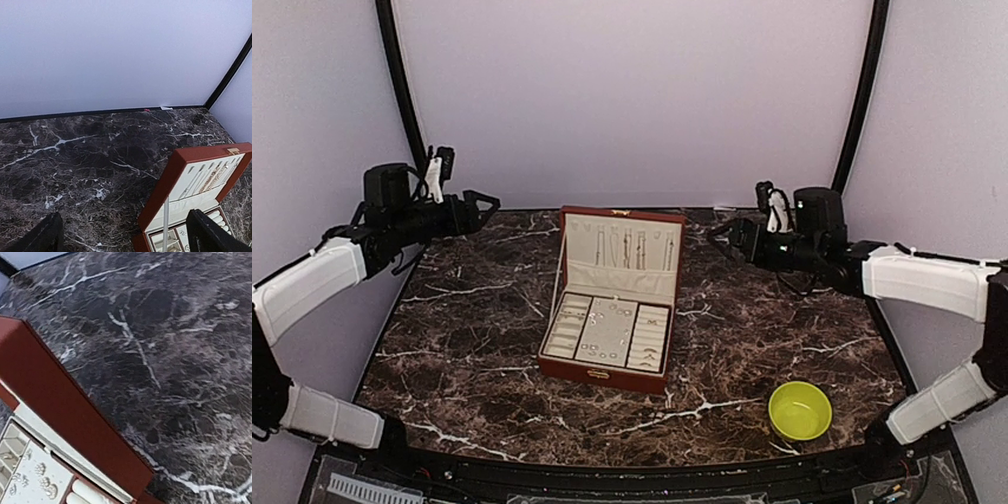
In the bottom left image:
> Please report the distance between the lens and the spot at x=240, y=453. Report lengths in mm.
Around 266 mm
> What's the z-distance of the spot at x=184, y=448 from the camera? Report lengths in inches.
Around 11.9 in
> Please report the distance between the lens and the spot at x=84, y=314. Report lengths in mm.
Around 501 mm
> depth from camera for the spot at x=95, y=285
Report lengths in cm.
Around 51.9 cm
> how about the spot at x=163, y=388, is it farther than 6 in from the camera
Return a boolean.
True
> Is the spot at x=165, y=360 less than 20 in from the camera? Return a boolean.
True
